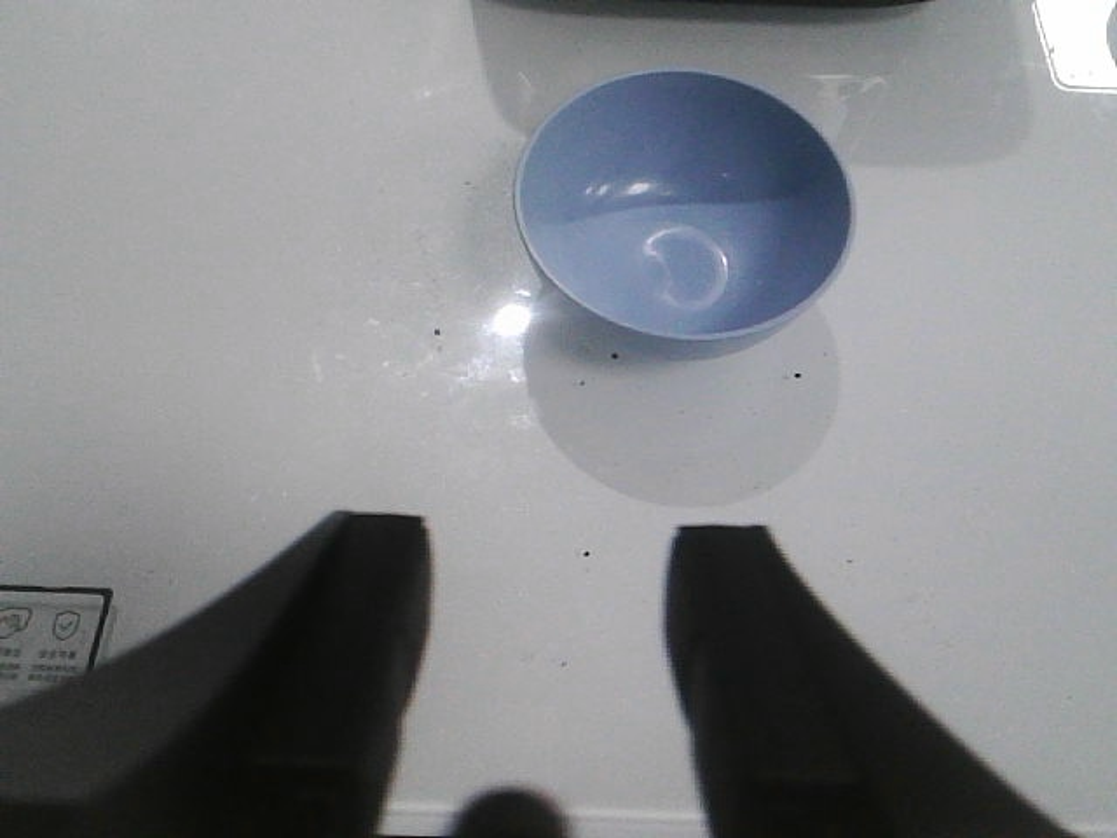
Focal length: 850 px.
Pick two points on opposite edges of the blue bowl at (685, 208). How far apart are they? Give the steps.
True span: about 13.2 cm
Edge pixels: (526, 152), (840, 257)
Apparent span = sqrt((840 - 526)^2 + (257 - 152)^2) = 331 px
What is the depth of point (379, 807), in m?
0.08
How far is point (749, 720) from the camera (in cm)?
7.8
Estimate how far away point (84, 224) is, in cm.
40.0
